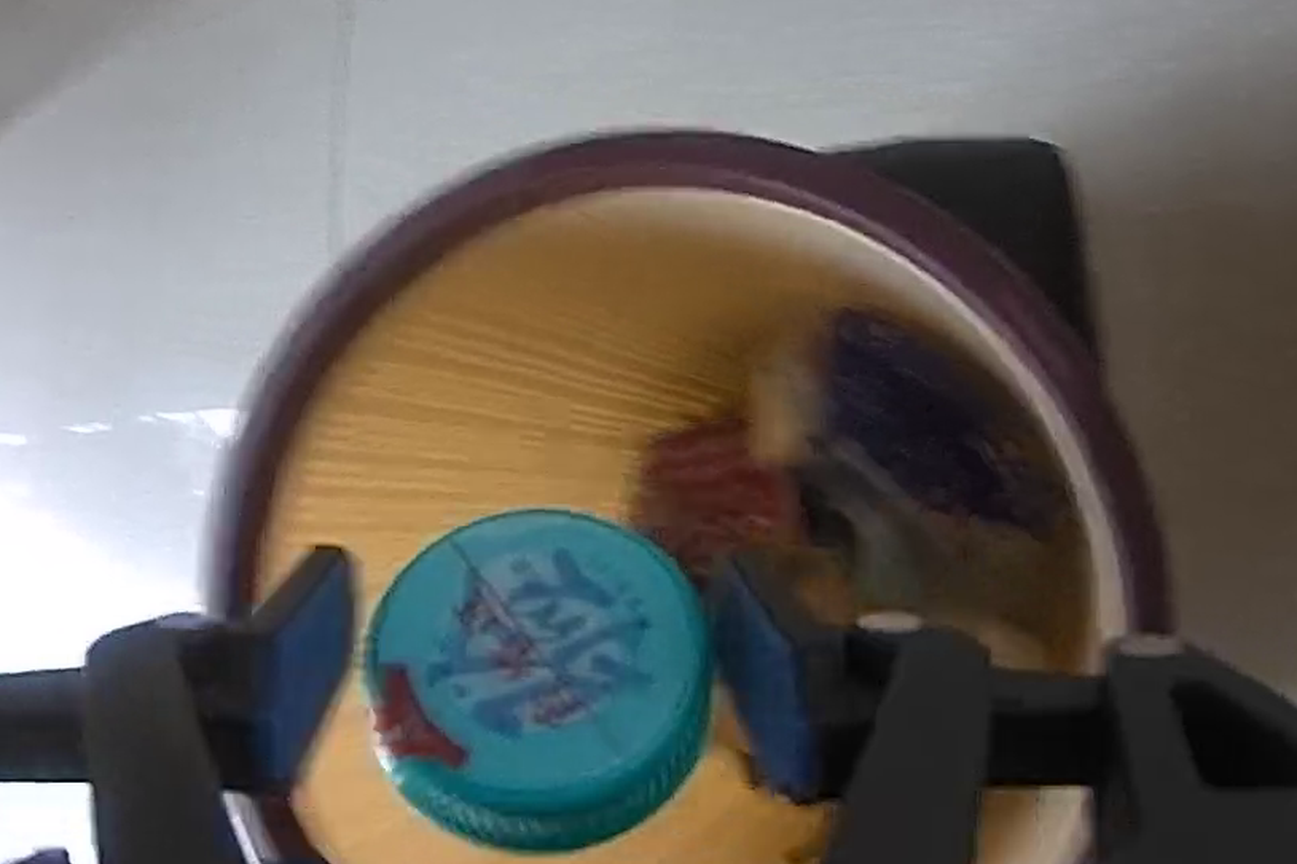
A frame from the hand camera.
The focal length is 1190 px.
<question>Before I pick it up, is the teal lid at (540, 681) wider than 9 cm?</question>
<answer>No.</answer>
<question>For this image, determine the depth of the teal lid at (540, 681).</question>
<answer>0.130 m.</answer>
